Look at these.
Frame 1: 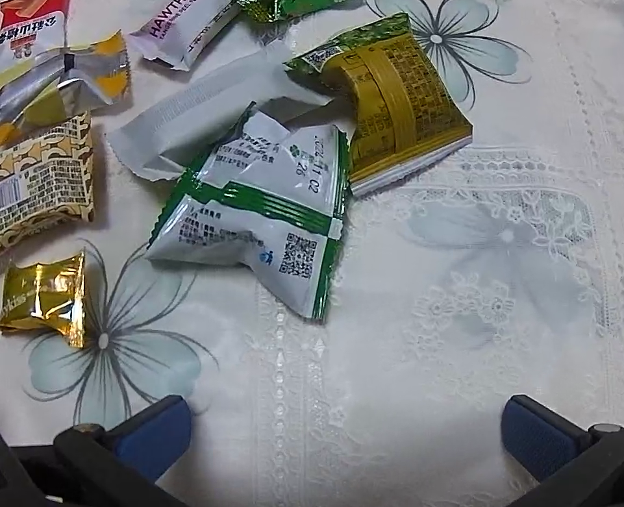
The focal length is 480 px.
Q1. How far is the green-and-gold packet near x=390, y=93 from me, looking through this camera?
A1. The distance from the camera to the green-and-gold packet near x=390, y=93 comes out to 15.8 cm.

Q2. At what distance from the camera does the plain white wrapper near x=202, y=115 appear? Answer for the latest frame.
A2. From where the picture was taken, the plain white wrapper near x=202, y=115 is about 16.5 cm away.

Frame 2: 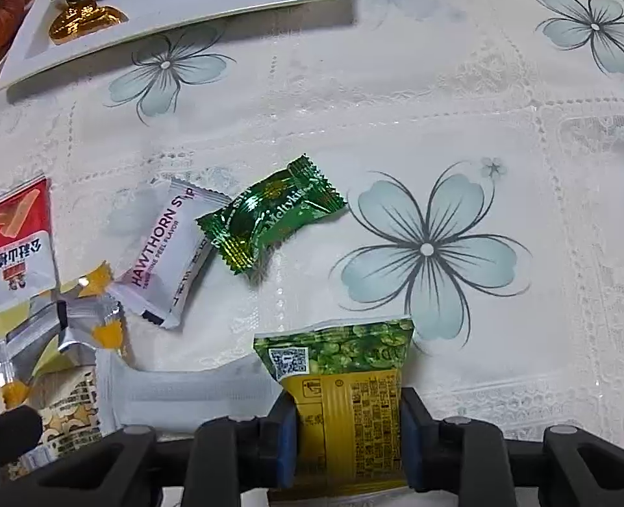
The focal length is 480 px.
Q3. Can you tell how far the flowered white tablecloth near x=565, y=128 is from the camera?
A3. Judging by eye, the flowered white tablecloth near x=565, y=128 is 20.7 cm from the camera.

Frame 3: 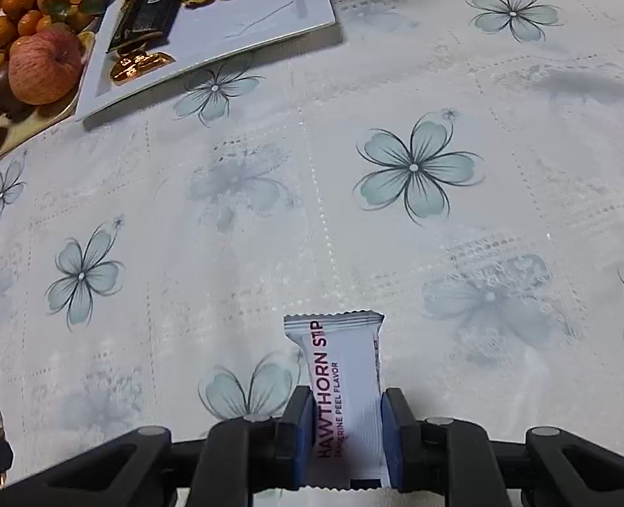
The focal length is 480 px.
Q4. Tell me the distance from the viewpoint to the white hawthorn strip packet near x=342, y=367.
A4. From the viewpoint of this photo, the white hawthorn strip packet near x=342, y=367 is 13.1 cm away.

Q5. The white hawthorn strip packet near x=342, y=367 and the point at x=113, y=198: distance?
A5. From the white hawthorn strip packet near x=342, y=367 to the point at x=113, y=198 it is 29.6 cm.

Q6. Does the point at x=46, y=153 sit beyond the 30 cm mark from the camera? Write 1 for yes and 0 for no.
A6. 1

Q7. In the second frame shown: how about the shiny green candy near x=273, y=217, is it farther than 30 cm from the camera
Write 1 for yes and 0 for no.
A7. 0

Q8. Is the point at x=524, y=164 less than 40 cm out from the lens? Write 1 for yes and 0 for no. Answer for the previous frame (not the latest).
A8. 1

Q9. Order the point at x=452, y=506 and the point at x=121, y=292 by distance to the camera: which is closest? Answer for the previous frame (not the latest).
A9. Between the point at x=452, y=506 and the point at x=121, y=292, the one closer to the camera is the point at x=452, y=506.

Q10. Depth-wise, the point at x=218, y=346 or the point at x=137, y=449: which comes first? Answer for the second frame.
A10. Looking at the point at x=218, y=346 and the point at x=137, y=449, what sits nearer the lens is the point at x=137, y=449.

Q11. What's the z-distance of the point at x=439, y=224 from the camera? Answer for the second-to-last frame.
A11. The camera sees the point at x=439, y=224 at a depth of 20.1 cm.

